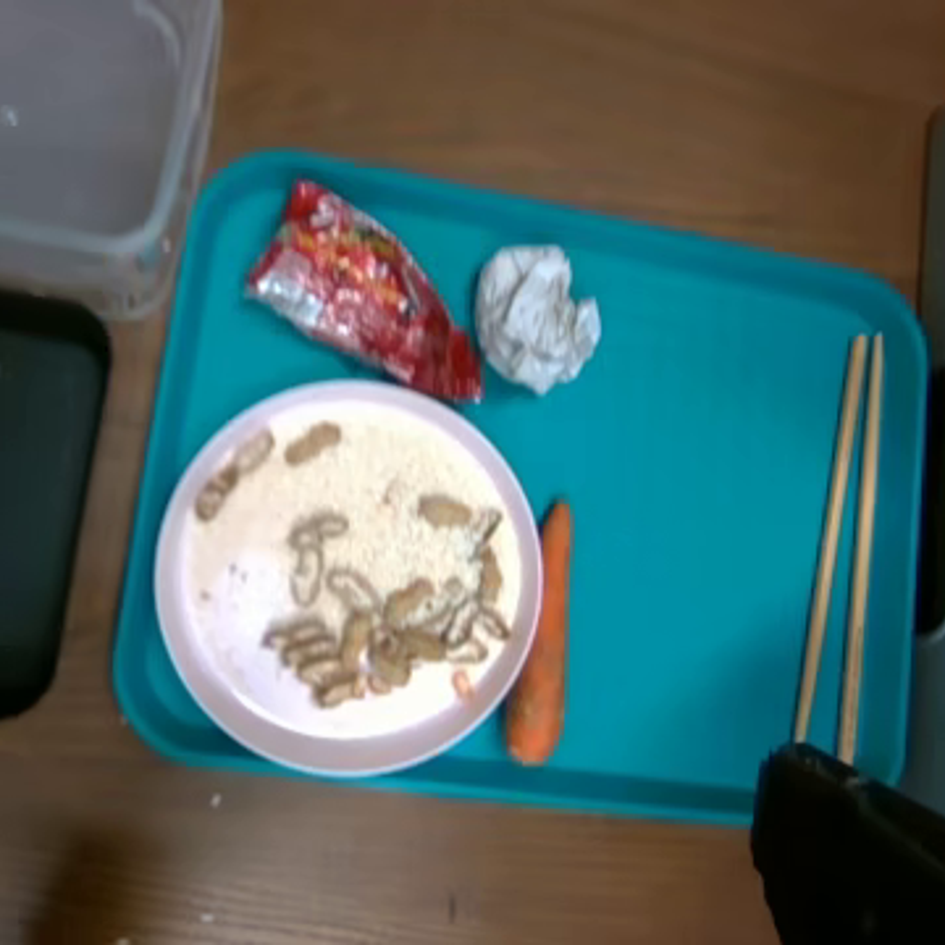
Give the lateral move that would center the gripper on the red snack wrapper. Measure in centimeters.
left: 0.9
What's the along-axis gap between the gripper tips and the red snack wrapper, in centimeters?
35.0
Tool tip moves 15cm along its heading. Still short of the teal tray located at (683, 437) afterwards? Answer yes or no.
Yes
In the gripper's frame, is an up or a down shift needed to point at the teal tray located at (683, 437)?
down
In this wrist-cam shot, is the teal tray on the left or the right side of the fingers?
right
